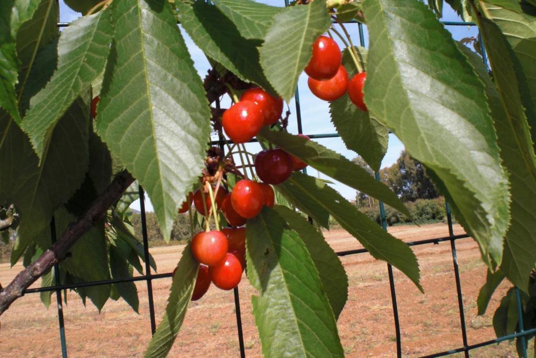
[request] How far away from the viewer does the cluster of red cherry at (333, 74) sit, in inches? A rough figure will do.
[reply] 14 in, roughly.
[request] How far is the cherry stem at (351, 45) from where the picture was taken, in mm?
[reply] The cherry stem at (351, 45) sits about 403 mm away.
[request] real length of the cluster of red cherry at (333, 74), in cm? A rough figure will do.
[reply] around 4 cm
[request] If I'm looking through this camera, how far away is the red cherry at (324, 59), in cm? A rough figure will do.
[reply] The depth is 34 cm.
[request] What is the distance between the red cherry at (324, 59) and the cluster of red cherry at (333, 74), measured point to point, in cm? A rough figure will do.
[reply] Around 1 cm.
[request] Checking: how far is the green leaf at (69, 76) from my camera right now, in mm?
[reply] That's 333 mm.
